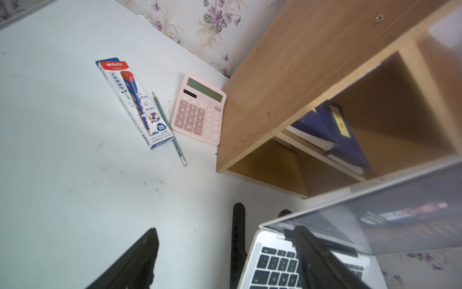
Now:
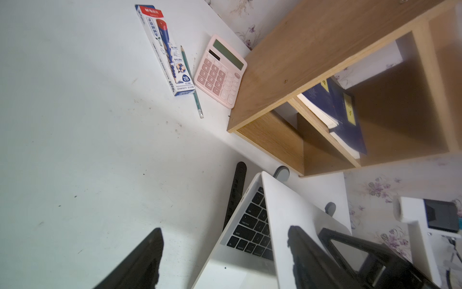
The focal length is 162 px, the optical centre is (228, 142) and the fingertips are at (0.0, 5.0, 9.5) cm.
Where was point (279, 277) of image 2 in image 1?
out of view
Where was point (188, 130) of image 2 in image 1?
[171, 185]
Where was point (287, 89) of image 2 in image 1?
[272, 123]
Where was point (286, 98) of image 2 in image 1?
[272, 133]
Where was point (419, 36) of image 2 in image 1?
[407, 53]
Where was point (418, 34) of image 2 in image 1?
[405, 52]
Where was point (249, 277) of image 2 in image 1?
out of view
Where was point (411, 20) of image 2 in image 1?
[393, 41]
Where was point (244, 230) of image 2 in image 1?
out of view
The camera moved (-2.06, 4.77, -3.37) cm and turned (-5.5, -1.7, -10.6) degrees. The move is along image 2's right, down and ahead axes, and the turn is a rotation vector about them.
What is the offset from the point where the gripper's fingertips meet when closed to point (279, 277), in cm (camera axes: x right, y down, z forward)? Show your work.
In image 1: out of view, so can't triangulate
Estimated depth ≈ 15.7 cm
Right of the camera ≈ 4.9 cm
Down from the camera ≈ 12.3 cm
Offset = (right, down, depth) - fingertips = (4.9, 12.3, 15.7) - (0.0, 5.0, 9.5) = (4.9, 7.3, 6.2) cm
Between the fingers? no
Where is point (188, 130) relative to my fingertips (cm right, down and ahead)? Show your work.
In image 1: (171, 185)
Lens distortion: small, but non-square pixels can throw off triangulation
Estimated depth ≈ 33.6 cm
Right of the camera ≈ -8.5 cm
Down from the camera ≈ -2.3 cm
Offset = (right, down, depth) - fingertips = (-8.5, -2.3, 33.6) - (0.0, 5.0, 9.5) = (-8.5, -7.3, 24.1) cm
Between the fingers? no
